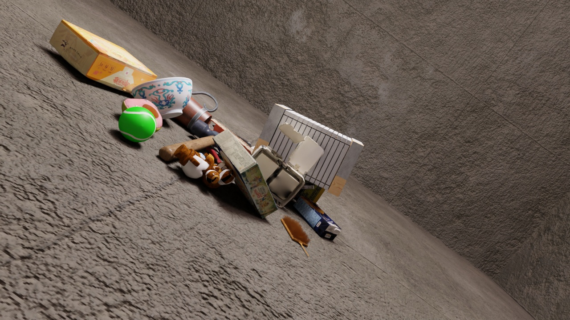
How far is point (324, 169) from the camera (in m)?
1.02
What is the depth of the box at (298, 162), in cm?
100.1
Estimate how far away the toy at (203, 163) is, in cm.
78.0
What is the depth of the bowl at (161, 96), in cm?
99.0
